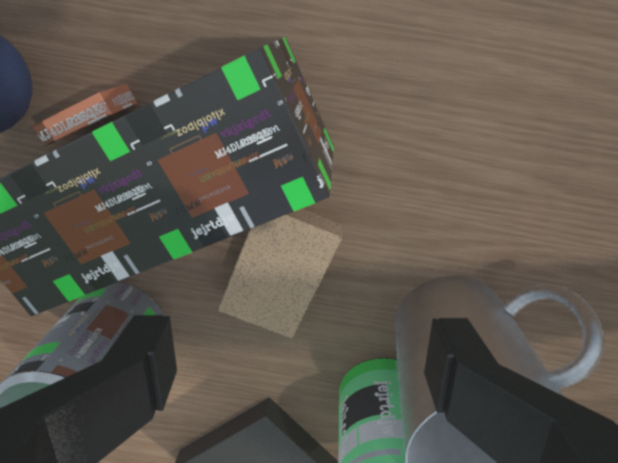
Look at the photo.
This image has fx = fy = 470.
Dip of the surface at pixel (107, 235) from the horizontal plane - 0°
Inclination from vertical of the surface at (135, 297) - 0°
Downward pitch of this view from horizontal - 64°
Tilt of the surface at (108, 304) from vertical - 0°
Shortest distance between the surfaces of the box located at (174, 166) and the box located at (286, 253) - 12 mm
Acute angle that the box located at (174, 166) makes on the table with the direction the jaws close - 26°
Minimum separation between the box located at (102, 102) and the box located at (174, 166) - 4 mm
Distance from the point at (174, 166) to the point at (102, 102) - 85 mm
